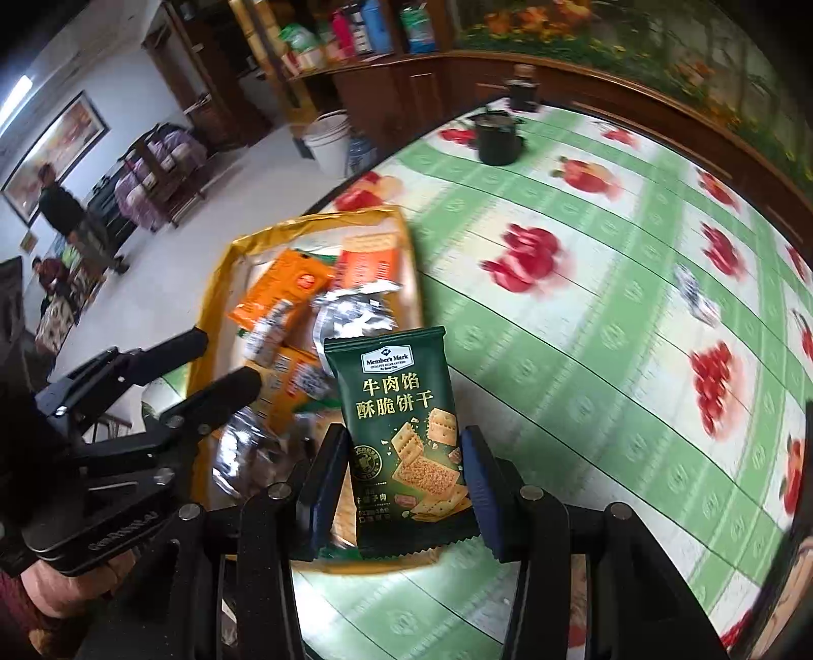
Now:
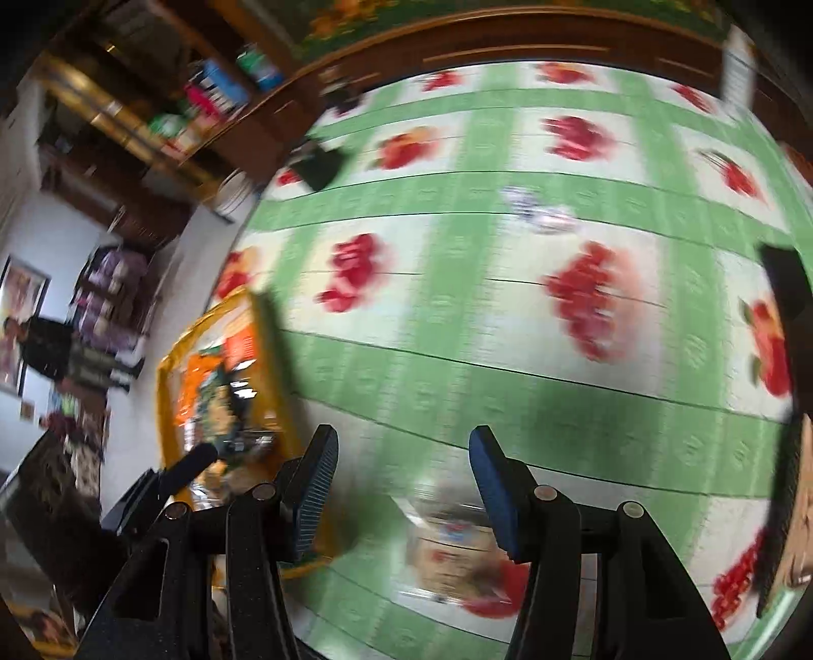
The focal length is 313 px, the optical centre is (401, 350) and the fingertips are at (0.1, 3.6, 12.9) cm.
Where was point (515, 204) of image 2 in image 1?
[687, 282]
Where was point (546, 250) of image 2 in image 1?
[696, 332]
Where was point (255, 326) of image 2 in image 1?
[397, 255]
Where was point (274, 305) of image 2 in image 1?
[419, 246]
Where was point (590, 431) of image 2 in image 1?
[693, 489]
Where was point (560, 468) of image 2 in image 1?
[667, 513]
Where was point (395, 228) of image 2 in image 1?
[577, 242]
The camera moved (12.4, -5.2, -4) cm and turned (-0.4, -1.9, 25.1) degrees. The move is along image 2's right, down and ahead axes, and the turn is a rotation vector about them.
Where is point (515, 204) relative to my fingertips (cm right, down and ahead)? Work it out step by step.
In image 1: (687, 282)
Lens distortion: too large to triangulate
Depth by eye: about 22.7 cm
Right of the camera: about 9.4 cm
Down from the camera: about -12.1 cm
Offset = (right, down, depth) - fingertips = (9.4, -12.1, 22.7) - (0.1, 3.6, 12.9) = (9.3, -15.7, 9.8) cm
Between the fingers? no
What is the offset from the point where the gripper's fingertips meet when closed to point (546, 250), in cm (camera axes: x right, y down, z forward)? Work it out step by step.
In image 1: (696, 332)
Lens distortion: too large to triangulate
Depth by eye: about 21.8 cm
Right of the camera: about 11.4 cm
Down from the camera: about -7.8 cm
Offset = (right, down, depth) - fingertips = (11.4, -7.8, 21.8) - (0.1, 3.6, 12.9) = (11.3, -11.4, 8.9) cm
Between the fingers? no
